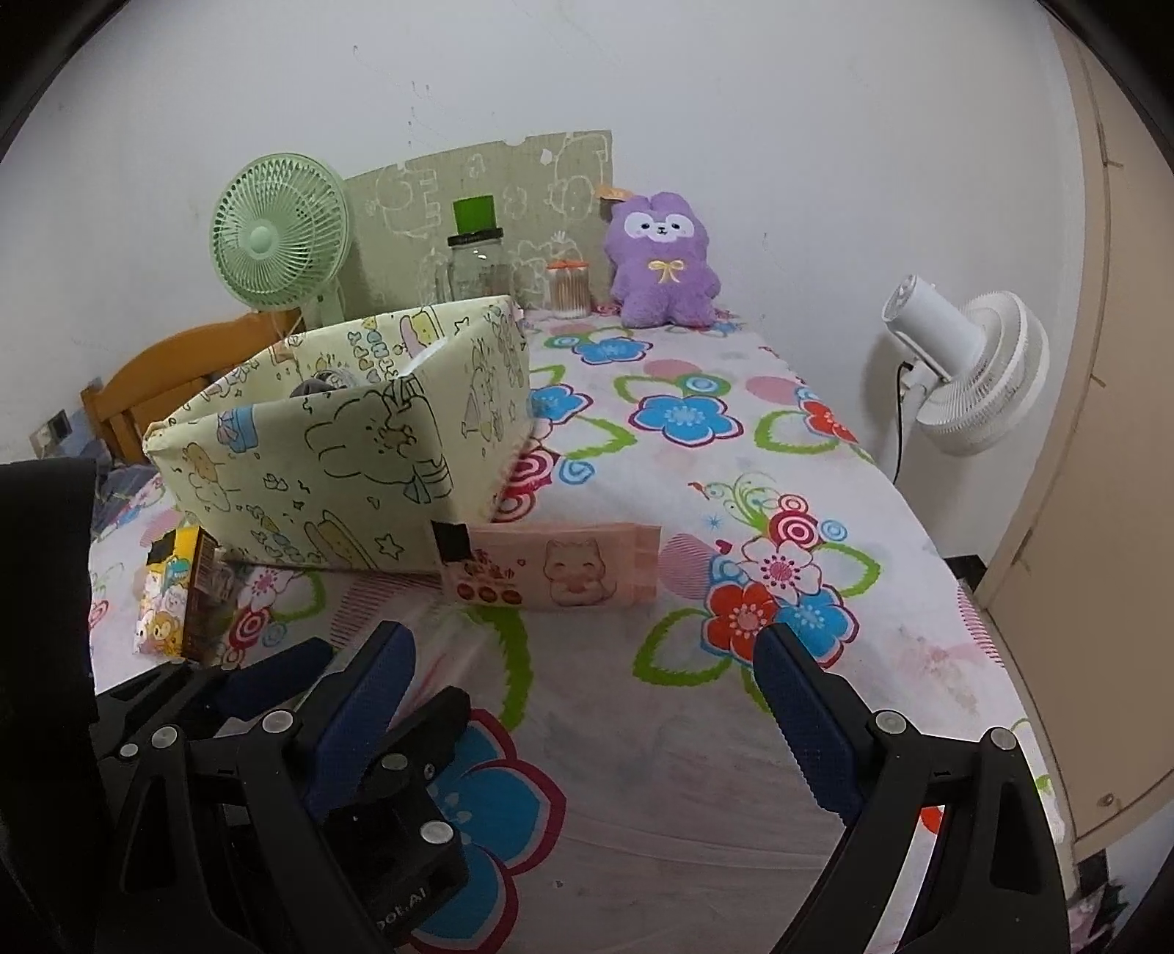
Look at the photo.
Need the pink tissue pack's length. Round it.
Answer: 9 centimeters.
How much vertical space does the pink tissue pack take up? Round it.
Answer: 4 centimeters.
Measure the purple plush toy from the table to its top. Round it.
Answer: 15 centimeters.
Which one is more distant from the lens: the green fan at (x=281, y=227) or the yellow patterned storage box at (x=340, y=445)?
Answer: The green fan.
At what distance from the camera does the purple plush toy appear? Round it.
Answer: 49 centimeters.
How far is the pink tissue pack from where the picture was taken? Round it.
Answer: 18 centimeters.
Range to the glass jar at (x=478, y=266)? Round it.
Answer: 50 centimeters.
